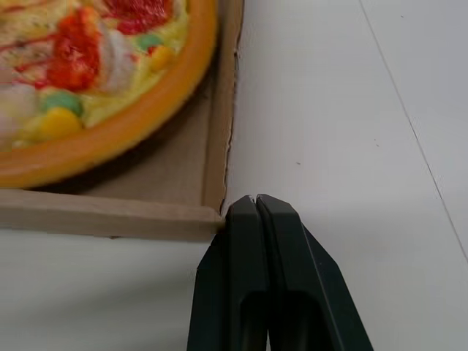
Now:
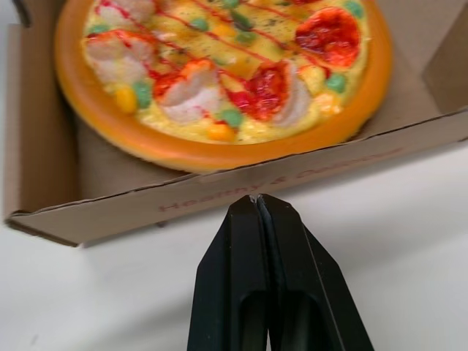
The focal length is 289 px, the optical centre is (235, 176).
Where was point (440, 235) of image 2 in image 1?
out of view
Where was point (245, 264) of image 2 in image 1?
on the gripper
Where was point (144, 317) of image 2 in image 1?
out of view
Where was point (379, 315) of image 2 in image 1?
out of view
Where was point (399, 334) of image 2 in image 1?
out of view
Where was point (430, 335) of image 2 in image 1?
out of view
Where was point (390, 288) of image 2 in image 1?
out of view
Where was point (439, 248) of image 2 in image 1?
out of view
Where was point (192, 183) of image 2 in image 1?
moved
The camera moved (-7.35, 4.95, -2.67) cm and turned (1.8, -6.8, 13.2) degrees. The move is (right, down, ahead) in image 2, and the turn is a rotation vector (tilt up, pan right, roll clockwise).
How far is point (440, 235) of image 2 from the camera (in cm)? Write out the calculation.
Same point in image 1: out of view, so can't triangulate
Estimated depth ≈ 11.8 cm
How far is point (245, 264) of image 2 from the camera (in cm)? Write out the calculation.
Same point in image 1: it moves with the camera, so can't triangulate
Estimated depth ≈ 6.0 cm
